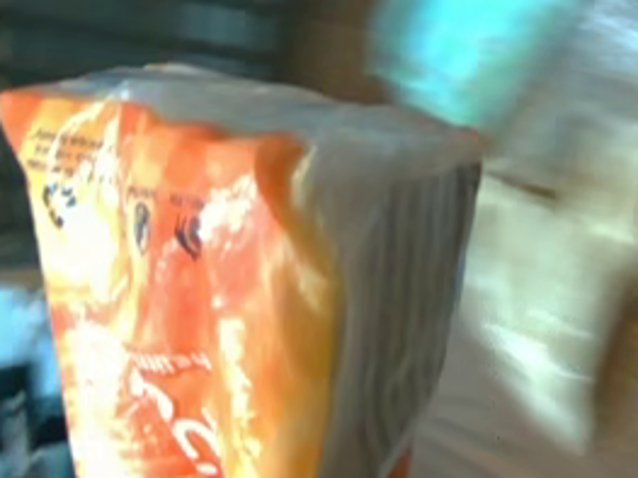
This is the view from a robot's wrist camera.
- Camera-to-spot at (x=110, y=348) range in cm? Roughly is fine.
- Around 10 centimeters
- Looking at this photo, what's the depth of the spot at (x=537, y=343) in cm? Roughly is fine.
- Around 30 centimeters
- is the spot at (x=510, y=323) nearer to camera compared to the spot at (x=316, y=326)
- No
